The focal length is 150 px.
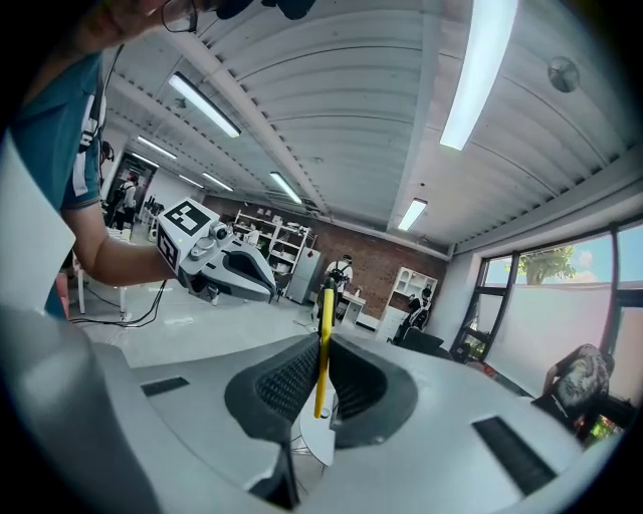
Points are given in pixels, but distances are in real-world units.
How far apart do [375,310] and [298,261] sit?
2.785 meters

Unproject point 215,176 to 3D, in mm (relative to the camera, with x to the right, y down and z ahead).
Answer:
(-4587, -3415, 5160)

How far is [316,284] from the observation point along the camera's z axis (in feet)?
16.422

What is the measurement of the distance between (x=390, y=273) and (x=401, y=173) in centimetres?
305.9

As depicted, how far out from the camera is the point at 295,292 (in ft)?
14.655

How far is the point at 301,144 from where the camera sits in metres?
2.291

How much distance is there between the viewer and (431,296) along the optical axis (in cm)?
382.4

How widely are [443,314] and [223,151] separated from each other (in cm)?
723.9

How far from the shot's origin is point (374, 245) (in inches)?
183.58

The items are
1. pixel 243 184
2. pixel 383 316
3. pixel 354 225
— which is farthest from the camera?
pixel 243 184

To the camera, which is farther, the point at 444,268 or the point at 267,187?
the point at 267,187

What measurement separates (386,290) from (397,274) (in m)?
0.595

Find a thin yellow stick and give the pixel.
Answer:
[325, 346]

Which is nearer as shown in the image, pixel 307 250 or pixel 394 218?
pixel 394 218

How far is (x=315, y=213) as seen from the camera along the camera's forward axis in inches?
197.43

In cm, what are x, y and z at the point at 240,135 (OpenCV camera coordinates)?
(-168.5, -246.3, 234.3)

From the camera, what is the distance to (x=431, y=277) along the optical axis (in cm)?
401.5

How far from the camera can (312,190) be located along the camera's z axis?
397.7 cm
